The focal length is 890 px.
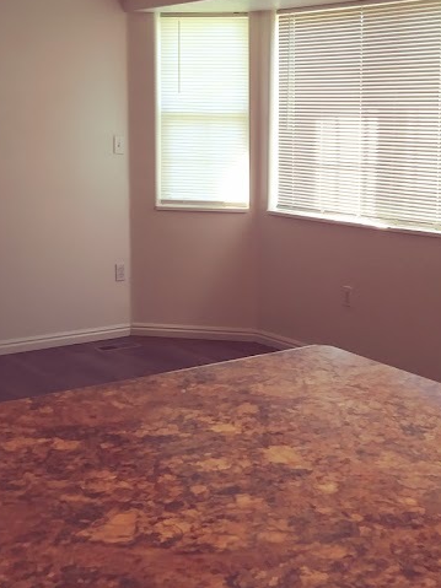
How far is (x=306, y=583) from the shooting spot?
933 mm

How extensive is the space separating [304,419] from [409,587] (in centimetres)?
54

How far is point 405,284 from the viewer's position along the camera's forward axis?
4904 millimetres

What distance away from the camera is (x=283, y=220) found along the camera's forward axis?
5.68m

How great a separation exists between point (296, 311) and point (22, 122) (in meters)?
2.08

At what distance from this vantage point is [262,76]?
565 centimetres

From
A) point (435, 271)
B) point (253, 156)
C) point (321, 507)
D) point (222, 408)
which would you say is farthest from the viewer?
point (253, 156)

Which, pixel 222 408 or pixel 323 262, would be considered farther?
pixel 323 262

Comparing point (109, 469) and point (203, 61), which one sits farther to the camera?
point (203, 61)

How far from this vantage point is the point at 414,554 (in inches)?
39.2

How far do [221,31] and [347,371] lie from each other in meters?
4.42

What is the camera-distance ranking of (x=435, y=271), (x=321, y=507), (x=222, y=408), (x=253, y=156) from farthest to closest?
(x=253, y=156) → (x=435, y=271) → (x=222, y=408) → (x=321, y=507)

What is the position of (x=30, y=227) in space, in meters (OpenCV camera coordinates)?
(-1.20, -0.42, 5.70)

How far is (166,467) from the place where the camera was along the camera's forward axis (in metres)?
1.26

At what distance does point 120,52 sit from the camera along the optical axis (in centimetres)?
585

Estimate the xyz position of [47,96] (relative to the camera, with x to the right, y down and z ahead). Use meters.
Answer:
(-1.08, -1.24, 5.61)

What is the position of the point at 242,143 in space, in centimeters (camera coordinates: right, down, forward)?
(15, -100, 581)

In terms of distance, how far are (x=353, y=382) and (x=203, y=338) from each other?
4389 millimetres

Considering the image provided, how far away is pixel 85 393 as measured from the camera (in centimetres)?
162

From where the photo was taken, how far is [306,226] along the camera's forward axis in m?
5.50

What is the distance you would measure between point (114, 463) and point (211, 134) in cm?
477

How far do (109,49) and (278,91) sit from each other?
44.8 inches

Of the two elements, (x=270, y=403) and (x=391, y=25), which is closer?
(x=270, y=403)
